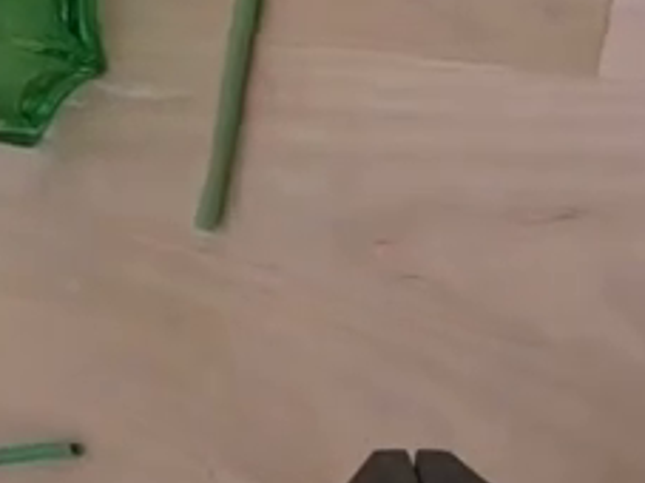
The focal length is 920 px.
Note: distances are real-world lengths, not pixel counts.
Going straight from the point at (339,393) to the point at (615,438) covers 56 millimeters.
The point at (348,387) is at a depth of 182 millimeters.
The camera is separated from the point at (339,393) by 183 millimeters.
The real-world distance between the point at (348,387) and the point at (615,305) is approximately 57 millimeters.
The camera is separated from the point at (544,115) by 158 millimeters.
